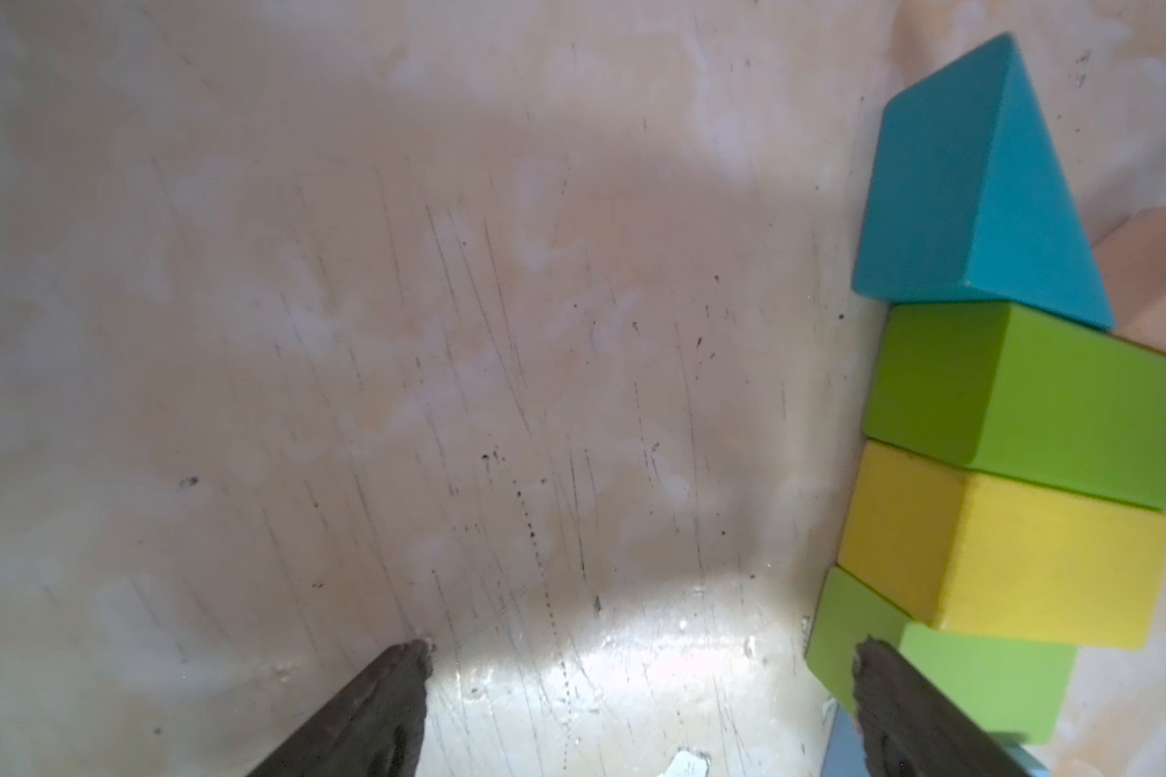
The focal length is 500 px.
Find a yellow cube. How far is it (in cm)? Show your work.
Pixel: (1009, 559)
Opposite edges: (982, 635), (1021, 482)
Span in the image = √((1021 − 982)² + (635 − 482)²) = 158 px
Real span ≈ 2.9 cm
Distance from the camera = focal length × real span ÷ span in the image = 500 × 2.9 ÷ 158 = 9.2 cm
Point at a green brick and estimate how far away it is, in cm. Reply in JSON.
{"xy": [1009, 392], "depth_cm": 9.1}
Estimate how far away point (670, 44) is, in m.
0.095
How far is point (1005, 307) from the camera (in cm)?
9.0
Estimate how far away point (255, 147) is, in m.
0.079
